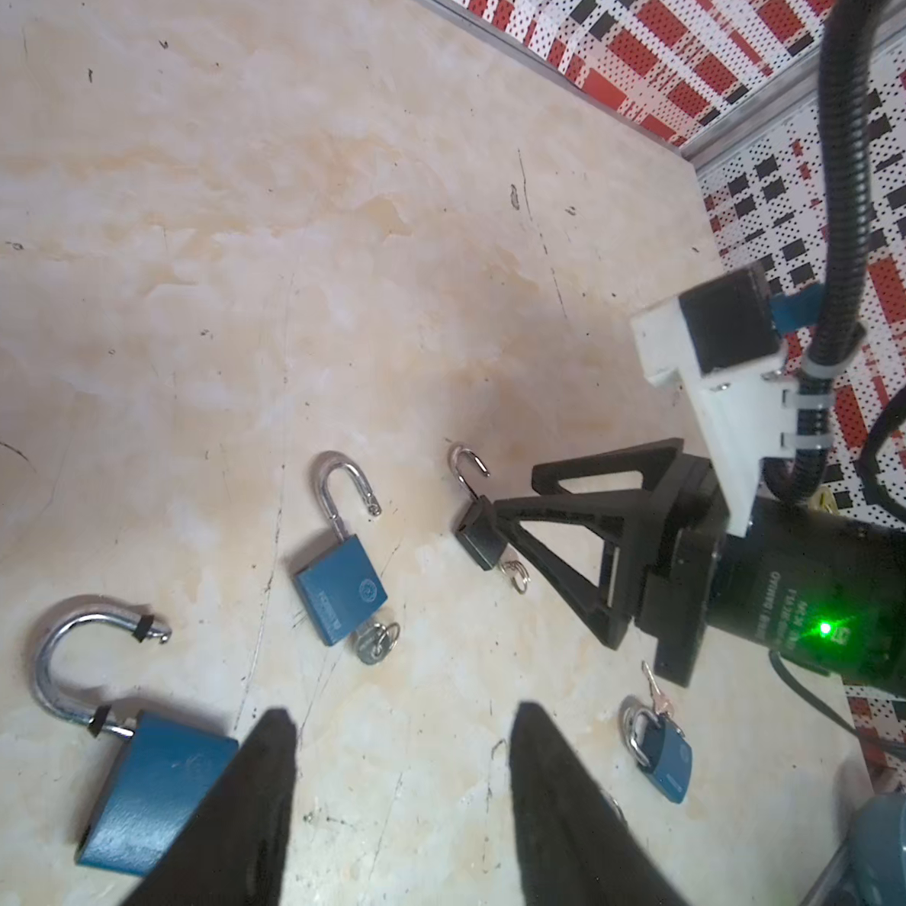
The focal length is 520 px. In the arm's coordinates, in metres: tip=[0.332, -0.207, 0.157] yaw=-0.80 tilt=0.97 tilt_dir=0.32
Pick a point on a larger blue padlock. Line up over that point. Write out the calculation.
Larger blue padlock: at (154, 782)
Going straight down, the gripper lands at: (204, 698)
Offset right in the picture ≈ -0.017 m
Offset up in the picture ≈ -0.024 m
Picture right, in the arm's axes = (cos(yaw), sin(yaw)) = (cos(-0.80), sin(-0.80)) = (0.697, -0.717)
Picture up, in the arm's axes = (-sin(yaw), cos(yaw)) = (0.717, 0.697)
Move = offset right × picture right + offset up × picture up = -0.017 × (0.697, -0.717) + (-0.024) × (0.717, 0.697) = (-0.029, -0.005) m
New position = tip + move = (0.332, -0.207) + (-0.029, -0.005) = (0.303, -0.212) m
Length of the move = √((-0.029)² + (-0.005)²) = 0.029 m
Lined up to begin with (within 0.02 m)? 0.029 ≥ 0.02, so no
